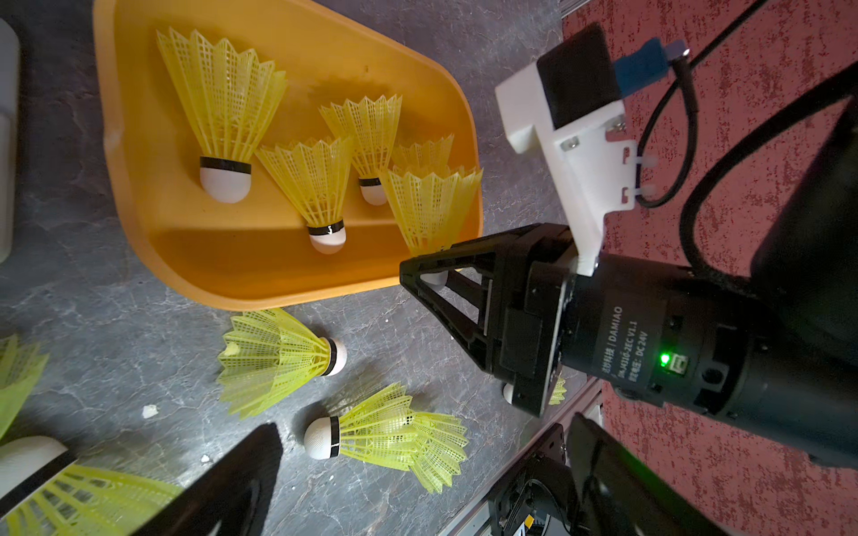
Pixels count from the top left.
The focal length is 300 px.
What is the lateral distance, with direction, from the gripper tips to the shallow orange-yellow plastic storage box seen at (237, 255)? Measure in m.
left by 0.126
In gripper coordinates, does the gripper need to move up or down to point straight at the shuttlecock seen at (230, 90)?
up
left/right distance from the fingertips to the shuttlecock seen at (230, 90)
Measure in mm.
left by 104
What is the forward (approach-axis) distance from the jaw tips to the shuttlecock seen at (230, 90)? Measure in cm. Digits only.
12.1
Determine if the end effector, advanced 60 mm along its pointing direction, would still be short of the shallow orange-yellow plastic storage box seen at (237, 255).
Yep
